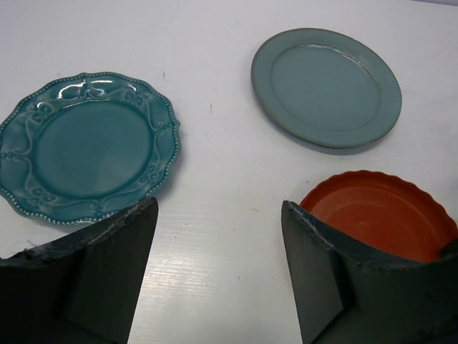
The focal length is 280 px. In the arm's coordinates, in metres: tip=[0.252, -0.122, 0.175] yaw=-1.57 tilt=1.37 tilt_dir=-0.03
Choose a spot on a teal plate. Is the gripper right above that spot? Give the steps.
Teal plate: pixel (325, 87)
Where the gripper would land: (202, 262)
Offset right in the picture ≈ 0.165 m
Offset up in the picture ≈ 0.247 m
Picture right, in the arm's axes = (cos(yaw), sin(yaw)) = (cos(-1.57), sin(-1.57)) = (0.001, -1.000)
Picture up, in the arm's axes = (-sin(yaw), cos(yaw)) = (1.000, 0.001)
Move = offset right × picture right + offset up × picture up = 0.165 × (0.001, -1.000) + 0.247 × (1.000, 0.001) = (0.247, -0.165) m
Goal = tip + move = (0.252, -0.122) + (0.247, -0.165) = (0.499, -0.287) m
Length of the move = √(0.247² + (-0.165)²) = 0.297 m
Lined up (within 0.02 m)? 0.297 ≥ 0.02, so no
